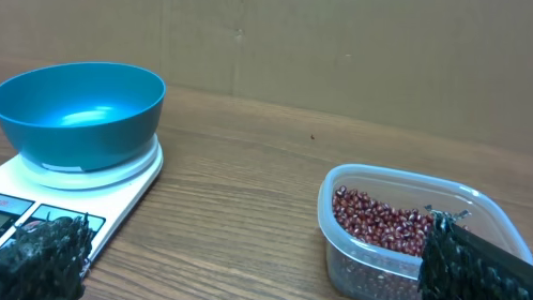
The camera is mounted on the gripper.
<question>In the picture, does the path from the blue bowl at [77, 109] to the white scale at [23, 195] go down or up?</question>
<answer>down</answer>
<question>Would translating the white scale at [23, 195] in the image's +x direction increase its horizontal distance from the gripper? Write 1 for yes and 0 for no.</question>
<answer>0</answer>
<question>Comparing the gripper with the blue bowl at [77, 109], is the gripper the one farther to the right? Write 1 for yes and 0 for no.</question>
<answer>1</answer>
